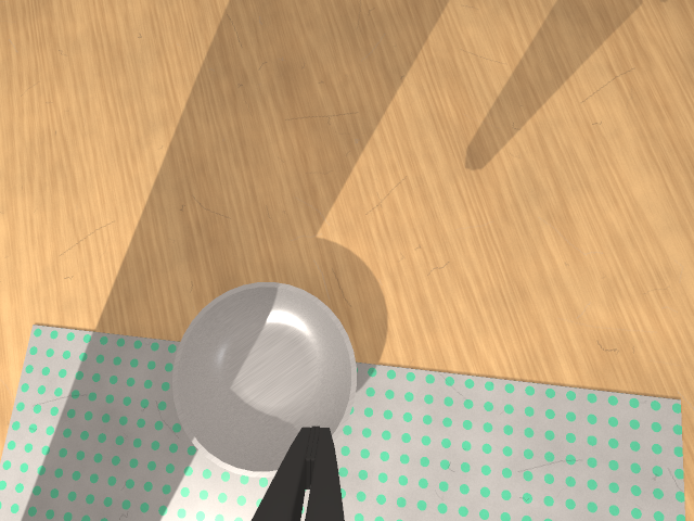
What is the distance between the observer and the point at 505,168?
0.23 m

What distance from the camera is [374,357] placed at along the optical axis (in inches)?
8.67

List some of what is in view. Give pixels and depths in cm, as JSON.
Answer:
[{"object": "bowl", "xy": [261, 376], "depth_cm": 21.8}]

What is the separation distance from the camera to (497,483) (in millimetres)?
204

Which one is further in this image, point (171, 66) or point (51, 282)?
point (171, 66)

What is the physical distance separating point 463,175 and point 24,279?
1.055 ft

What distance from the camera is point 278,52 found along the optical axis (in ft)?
0.85

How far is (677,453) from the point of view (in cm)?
20.0

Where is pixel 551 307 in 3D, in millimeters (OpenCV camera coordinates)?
(132, 30, 218)

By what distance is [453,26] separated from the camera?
0.831ft

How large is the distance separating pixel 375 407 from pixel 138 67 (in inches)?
12.12

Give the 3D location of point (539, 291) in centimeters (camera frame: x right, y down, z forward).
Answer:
(12.5, 2.0, 22.0)

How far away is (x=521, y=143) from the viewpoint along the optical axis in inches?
9.30

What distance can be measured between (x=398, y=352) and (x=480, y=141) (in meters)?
0.16

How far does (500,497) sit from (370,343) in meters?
0.12

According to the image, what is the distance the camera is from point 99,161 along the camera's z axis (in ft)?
0.83

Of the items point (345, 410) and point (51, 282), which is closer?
point (345, 410)
